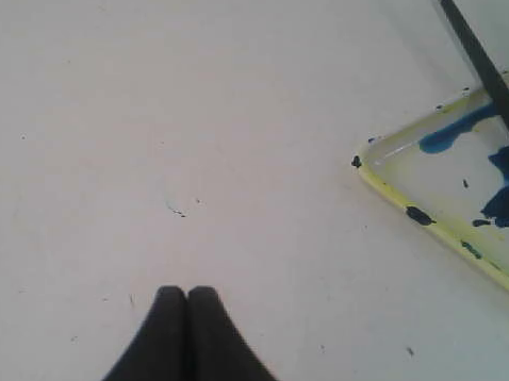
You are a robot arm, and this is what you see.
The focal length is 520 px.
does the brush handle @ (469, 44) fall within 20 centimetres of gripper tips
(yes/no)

no

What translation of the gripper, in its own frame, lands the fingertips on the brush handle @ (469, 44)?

22.5 centimetres right; 3.0 centimetres up; 32.7 centimetres forward

